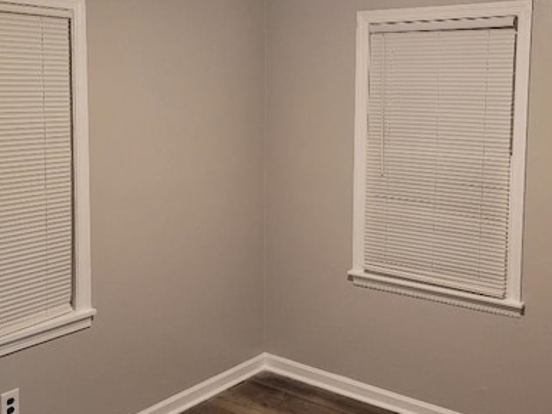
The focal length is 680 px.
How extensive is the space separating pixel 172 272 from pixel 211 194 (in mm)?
484

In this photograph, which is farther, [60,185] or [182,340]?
[182,340]

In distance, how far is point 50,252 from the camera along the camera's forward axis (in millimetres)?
3067

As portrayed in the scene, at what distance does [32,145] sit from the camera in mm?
2918

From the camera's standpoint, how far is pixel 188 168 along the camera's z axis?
3.65 meters

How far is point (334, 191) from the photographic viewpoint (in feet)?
12.6

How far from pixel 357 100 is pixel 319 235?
32.1 inches

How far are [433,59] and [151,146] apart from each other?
1480 millimetres

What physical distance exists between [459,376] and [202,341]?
1403 mm

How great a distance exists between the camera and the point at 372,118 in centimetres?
362

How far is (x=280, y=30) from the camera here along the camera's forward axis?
3913 mm

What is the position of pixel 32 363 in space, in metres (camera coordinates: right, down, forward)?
(-1.06, 0.68, 3.05)

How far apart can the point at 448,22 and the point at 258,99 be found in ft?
4.01

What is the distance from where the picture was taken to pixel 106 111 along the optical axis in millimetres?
3189

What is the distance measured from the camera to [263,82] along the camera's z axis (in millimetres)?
4015

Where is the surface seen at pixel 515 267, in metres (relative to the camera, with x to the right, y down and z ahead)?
(1.14, 0.29, 3.24)

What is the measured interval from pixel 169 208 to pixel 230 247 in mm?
536

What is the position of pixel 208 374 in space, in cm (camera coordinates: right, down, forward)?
(-38, 95, 396)

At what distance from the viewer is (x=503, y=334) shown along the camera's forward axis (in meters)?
3.34

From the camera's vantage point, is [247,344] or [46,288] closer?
[46,288]

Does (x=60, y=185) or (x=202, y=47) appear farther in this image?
(x=202, y=47)
